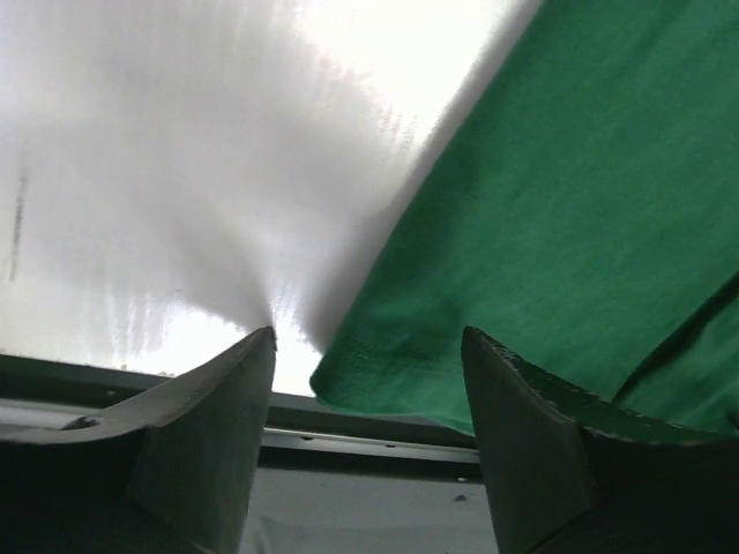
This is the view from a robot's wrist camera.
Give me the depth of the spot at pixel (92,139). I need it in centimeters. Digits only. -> 11.0
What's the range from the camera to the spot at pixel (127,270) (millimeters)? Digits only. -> 131
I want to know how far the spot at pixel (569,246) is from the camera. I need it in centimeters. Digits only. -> 15.7
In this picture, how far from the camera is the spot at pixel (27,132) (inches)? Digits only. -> 4.2
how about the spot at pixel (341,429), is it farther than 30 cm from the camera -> No
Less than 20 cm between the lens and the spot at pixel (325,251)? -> Yes
